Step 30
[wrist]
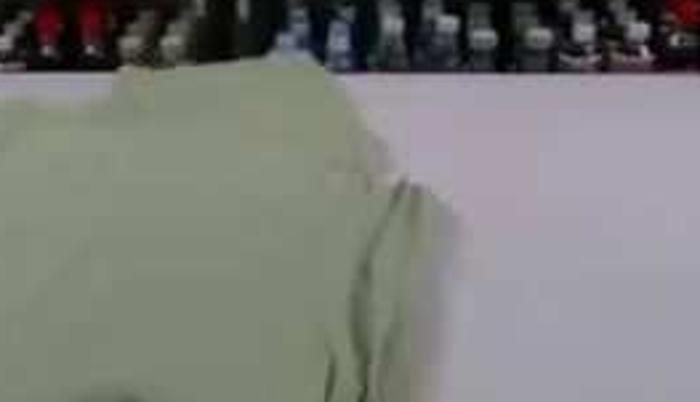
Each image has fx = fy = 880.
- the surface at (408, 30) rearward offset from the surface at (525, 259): 99.8 centimeters
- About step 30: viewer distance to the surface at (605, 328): 45.9 centimeters
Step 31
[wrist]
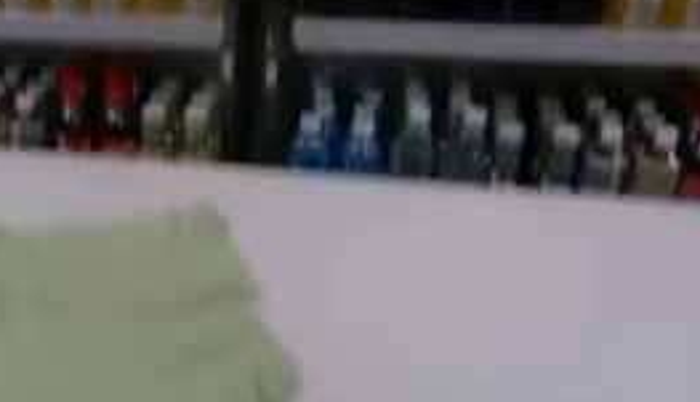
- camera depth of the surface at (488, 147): 145.6 centimeters
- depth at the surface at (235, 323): 49.9 centimeters
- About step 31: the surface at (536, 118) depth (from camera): 154.6 centimeters
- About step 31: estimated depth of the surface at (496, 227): 64.0 centimeters
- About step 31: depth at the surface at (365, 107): 148.9 centimeters
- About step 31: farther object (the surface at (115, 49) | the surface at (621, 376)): the surface at (115, 49)
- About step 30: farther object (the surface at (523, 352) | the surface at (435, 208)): the surface at (435, 208)
